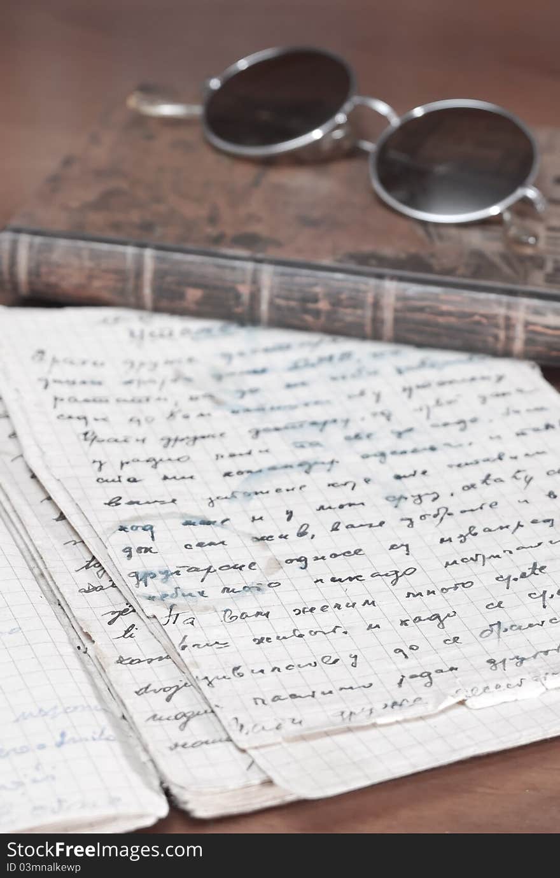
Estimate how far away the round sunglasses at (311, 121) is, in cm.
81.6
